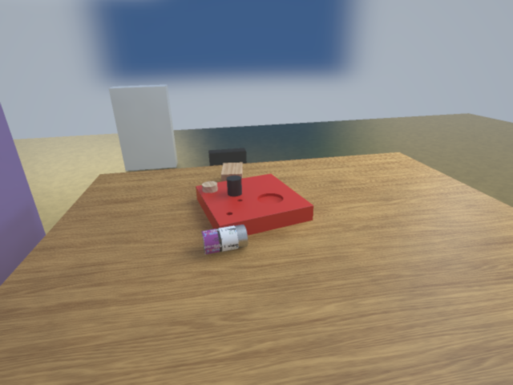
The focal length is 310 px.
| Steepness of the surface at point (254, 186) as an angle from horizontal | 0° |
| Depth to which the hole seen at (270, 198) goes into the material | 6mm |
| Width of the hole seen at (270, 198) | 46mm |
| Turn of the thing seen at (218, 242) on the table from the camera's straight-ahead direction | 74° |
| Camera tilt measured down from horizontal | 24° |
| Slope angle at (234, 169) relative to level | 0° |
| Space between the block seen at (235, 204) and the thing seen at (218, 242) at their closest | 4mm |
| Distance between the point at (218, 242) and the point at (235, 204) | 110mm |
